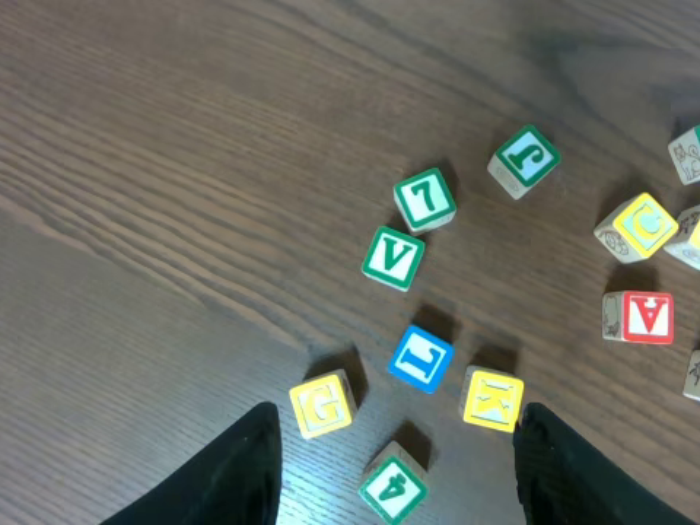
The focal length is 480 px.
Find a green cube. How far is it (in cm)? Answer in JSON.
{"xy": [393, 490], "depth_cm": 26.5}
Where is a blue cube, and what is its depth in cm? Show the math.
Pixel: (417, 365)
Opposite edges: (410, 383), (433, 336)
Size in the image = sqrt((433 - 410)^2 + (383 - 336)^2) = 52 px
Actual size ≈ 3.0 cm
Depth = focal length * actual size / size in the image = 480 * 3.0 / 52 = 27.7 cm
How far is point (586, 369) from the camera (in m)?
0.299
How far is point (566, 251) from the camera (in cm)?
30.8
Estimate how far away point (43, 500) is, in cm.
29.9
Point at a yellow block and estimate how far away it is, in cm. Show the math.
Pixel: (321, 398)
Opposite edges: (295, 414), (350, 395)
Size in the image = sqrt((350 - 295)^2 + (414 - 395)^2) = 58 px
Actual size ≈ 3.3 cm
Depth = focal length * actual size / size in the image = 480 * 3.3 / 58 = 27.3 cm
